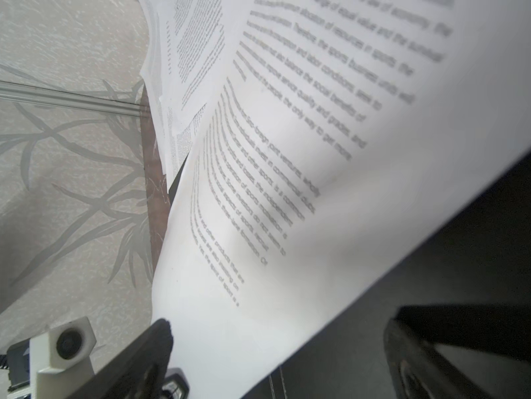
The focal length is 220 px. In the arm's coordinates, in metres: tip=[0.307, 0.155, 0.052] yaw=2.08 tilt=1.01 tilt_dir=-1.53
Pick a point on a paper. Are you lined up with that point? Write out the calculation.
Paper: pixel (375, 105)
Going straight down, the gripper lands at: (337, 300)
Error right in the picture ≈ 0.027 m
Error up in the picture ≈ 0.083 m
Picture right, in the arm's axes = (cos(yaw), sin(yaw)) = (cos(2.08), sin(2.08)) = (-0.487, 0.873)
Picture up, in the arm's axes = (-sin(yaw), cos(yaw)) = (-0.873, -0.487)
Move = error right × picture right + error up × picture up = 0.027 × (-0.487, 0.873) + 0.083 × (-0.873, -0.487) = (-0.086, -0.017) m
Goal = tip + move = (0.307, 0.155) + (-0.086, -0.017) = (0.221, 0.138) m
Length of the move = √((-0.086)² + (-0.017)²) = 0.088 m
Lined up (within 0.02 m)? 0.088 ≥ 0.02, so no
